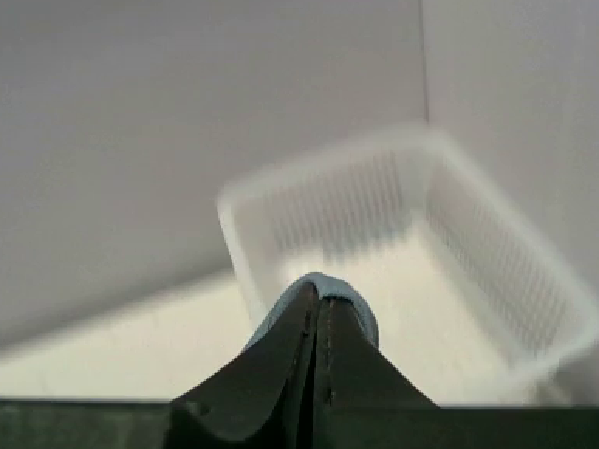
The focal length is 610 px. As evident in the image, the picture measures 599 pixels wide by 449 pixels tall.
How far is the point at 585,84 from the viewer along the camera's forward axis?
0.410 metres

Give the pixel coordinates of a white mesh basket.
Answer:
(472, 240)

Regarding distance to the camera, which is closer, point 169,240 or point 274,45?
point 274,45

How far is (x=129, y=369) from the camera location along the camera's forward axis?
626mm

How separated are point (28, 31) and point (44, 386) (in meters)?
0.344

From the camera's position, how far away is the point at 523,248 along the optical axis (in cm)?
53.2

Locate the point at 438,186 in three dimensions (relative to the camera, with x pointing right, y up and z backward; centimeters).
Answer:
(15.7, 4.3, -67.2)

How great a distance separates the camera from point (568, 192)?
47.5 centimetres

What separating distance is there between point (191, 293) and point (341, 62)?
11.77 inches

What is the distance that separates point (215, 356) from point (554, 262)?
0.337 metres

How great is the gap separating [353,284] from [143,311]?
23.4 cm

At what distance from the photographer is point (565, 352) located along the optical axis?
0.436 metres

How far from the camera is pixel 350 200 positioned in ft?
2.333

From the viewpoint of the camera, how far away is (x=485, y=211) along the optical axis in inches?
22.94

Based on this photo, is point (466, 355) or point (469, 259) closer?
point (466, 355)

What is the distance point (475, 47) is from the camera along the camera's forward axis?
54.3 cm

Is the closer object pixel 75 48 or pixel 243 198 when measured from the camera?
pixel 75 48

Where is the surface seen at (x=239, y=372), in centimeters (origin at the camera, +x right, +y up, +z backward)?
(-0.9, -2.2, -9.2)
